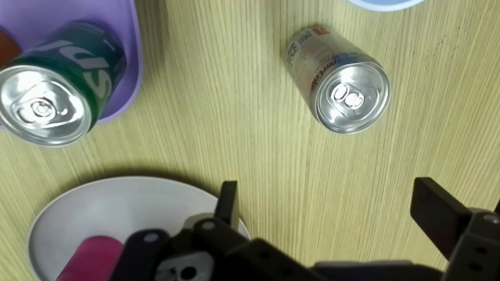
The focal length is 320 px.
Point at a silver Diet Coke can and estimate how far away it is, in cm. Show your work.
Location: (341, 80)
Endpoints: (311, 111), (358, 48)
Apparent span = sqrt((358 - 311)^2 + (111 - 48)^2) = 79 px
Physical span: about 5.3 cm
Distance from the camera = focal length * physical span / apparent span = 320 * 5.3 / 79 = 21.5 cm
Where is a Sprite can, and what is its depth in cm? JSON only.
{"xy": [50, 92], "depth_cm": 19.0}
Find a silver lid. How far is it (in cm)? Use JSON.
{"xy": [38, 104], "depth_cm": 19.3}
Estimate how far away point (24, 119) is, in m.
0.197
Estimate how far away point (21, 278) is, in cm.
41.6
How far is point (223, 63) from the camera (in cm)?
30.2
